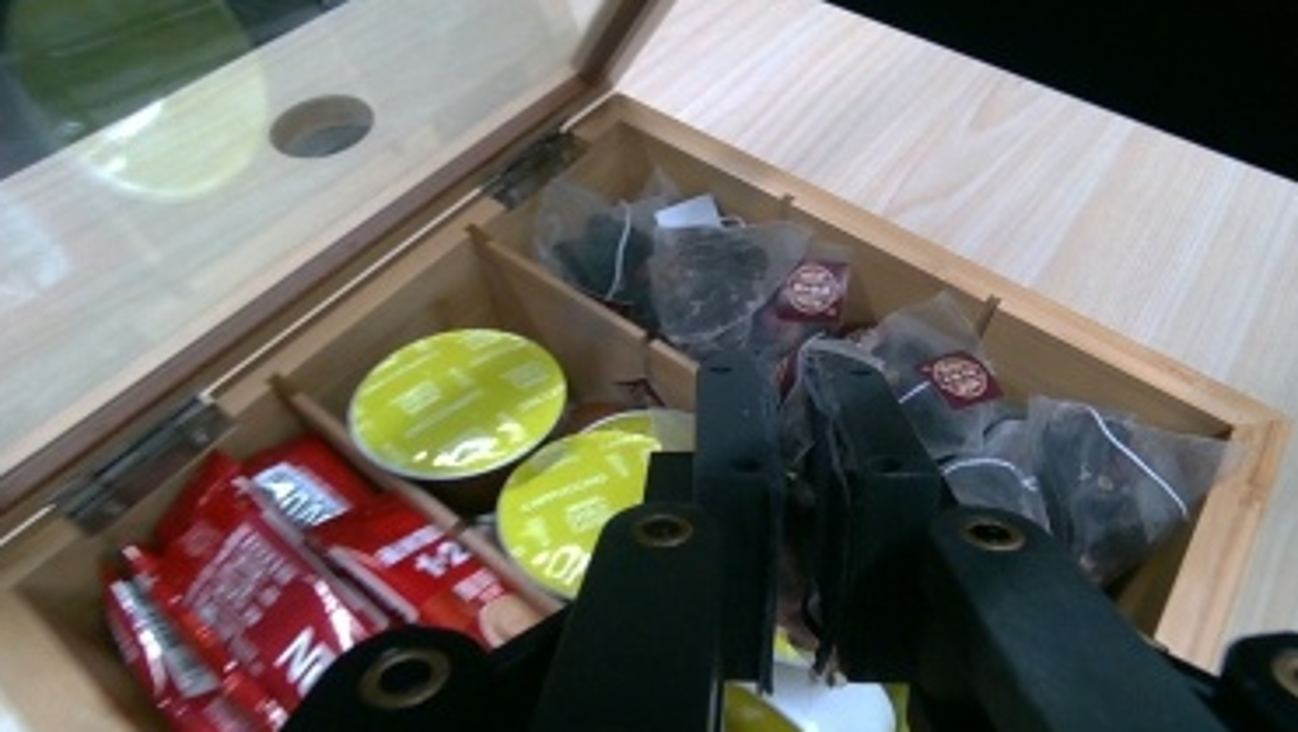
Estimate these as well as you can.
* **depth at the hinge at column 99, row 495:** 17.7 centimeters
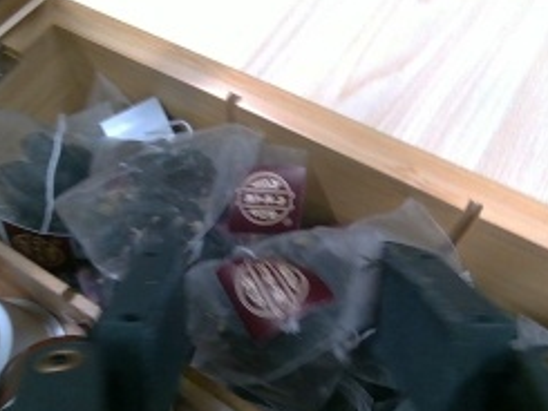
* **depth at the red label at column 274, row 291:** 10.6 centimeters
